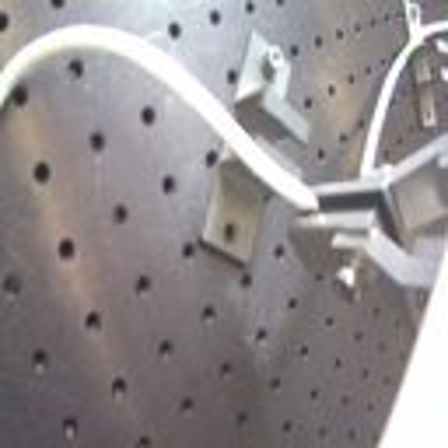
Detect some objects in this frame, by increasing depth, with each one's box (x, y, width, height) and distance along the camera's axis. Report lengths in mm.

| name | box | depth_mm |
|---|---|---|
| metal bracket | [203, 32, 109, 230] | 153 |
| metal bolt | [266, 46, 21, 31] | 185 |
| white cable | [360, 21, 88, 154] | 288 |
| metal bracket | [402, 0, 36, 130] | 293 |

